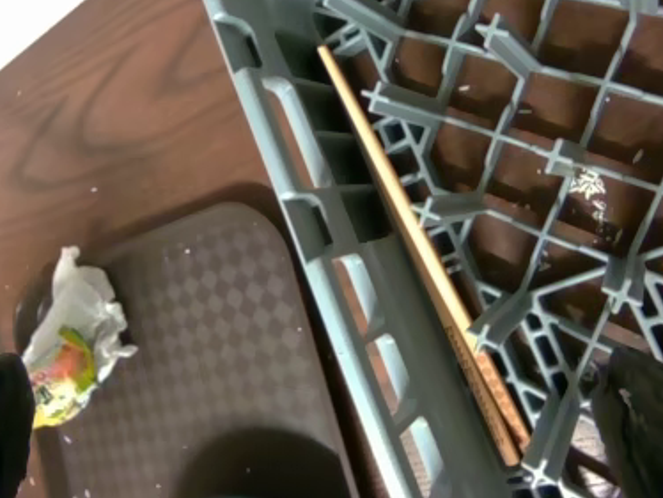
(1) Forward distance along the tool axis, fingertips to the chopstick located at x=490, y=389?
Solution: 15.2 cm.
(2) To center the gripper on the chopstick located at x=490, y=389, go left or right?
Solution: From what I can see, right.
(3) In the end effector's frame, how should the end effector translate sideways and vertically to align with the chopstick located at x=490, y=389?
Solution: Move the gripper 9.3 cm to the right and 14.1 cm down.
